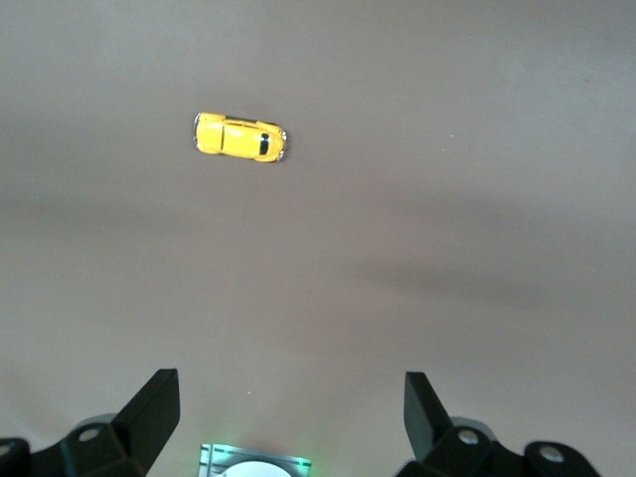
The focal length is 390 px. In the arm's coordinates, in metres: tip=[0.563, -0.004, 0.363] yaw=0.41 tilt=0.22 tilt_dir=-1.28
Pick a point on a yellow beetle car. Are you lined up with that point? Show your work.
Yellow beetle car: pixel (243, 138)
Where the gripper would land: (315, 196)
Error right in the picture ≈ -0.081 m
Error up in the picture ≈ 0.077 m
Picture right, in the arm's axes = (cos(yaw), sin(yaw)) = (cos(0.41), sin(0.41)) = (0.917, 0.399)
Picture up, in the arm's axes = (-sin(yaw), cos(yaw)) = (-0.399, 0.917)
Move = error right * picture right + error up * picture up = -0.081 * (0.917, 0.399) + 0.077 * (-0.399, 0.917) = (-0.105, 0.038) m
Goal = tip + move = (0.563, -0.004) + (-0.105, 0.038) = (0.458, 0.034) m
Distance to move = sqrt((-0.105)^2 + 0.038^2) = 0.112 m
Lined up (within 0.02 m)? 0.112 >= 0.02, so no
